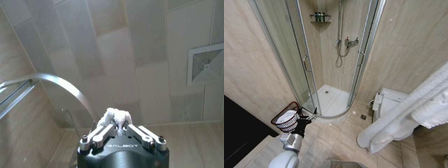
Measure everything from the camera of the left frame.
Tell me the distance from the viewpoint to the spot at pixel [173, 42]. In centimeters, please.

About 95.7 cm

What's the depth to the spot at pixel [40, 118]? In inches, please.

About 55.3 in

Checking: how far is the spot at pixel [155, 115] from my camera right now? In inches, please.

About 50.8 in

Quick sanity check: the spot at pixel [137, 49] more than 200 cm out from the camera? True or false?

False

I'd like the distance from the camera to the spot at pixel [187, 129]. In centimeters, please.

About 120.3 cm

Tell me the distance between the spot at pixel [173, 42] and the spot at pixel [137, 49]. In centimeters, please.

About 30.4 cm

